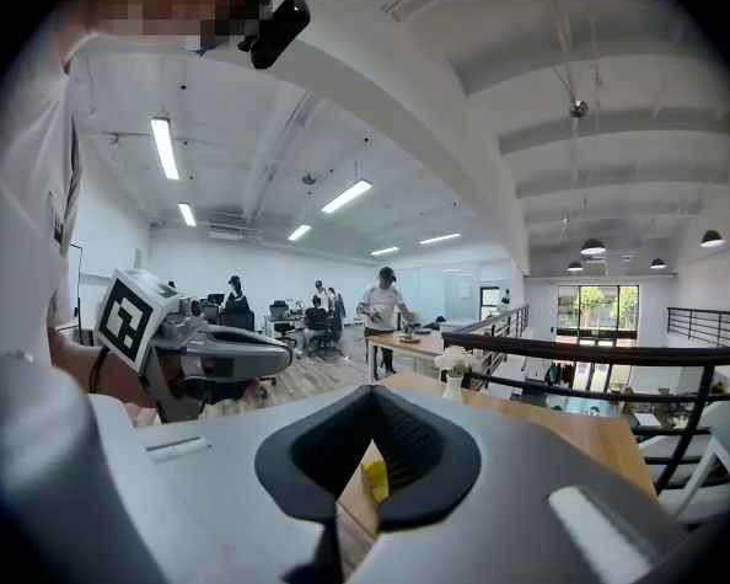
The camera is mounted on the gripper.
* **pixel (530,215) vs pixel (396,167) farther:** Pixel (530,215)
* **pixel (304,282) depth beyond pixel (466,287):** 3 ft
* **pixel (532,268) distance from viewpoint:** 17 ft
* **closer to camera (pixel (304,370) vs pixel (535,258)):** Pixel (304,370)
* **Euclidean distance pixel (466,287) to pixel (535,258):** 10 ft
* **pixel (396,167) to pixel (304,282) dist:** 14 ft
